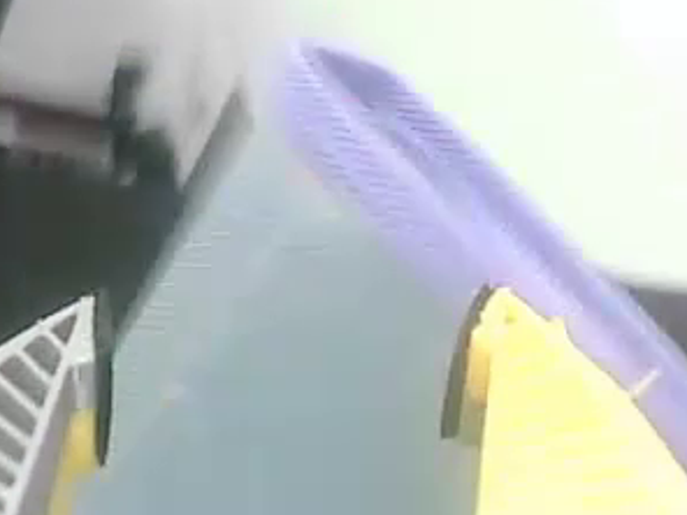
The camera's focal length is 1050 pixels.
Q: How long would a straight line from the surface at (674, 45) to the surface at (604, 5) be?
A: Around 3.1 inches.
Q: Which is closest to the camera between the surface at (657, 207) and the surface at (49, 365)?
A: The surface at (49, 365).
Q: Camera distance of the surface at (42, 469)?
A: Around 4.1 inches.
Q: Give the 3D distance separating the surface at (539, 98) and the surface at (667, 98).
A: Around 5.1 inches.
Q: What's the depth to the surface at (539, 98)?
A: Around 36.9 inches.
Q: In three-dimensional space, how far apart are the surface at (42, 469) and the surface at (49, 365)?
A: Around 0.6 inches.
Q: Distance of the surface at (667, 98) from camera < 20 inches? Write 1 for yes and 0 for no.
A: 0
